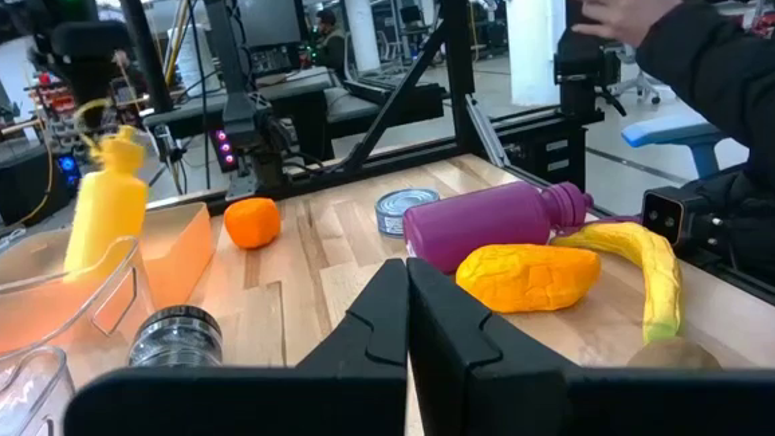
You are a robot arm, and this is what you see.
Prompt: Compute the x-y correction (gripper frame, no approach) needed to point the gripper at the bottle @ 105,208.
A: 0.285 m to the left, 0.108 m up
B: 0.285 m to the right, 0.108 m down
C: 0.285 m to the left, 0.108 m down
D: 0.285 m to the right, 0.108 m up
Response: C

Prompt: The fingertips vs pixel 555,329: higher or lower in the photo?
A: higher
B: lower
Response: A

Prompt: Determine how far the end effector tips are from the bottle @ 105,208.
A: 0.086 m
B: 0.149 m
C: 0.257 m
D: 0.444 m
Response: D

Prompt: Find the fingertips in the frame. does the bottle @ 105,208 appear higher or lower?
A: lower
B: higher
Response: B

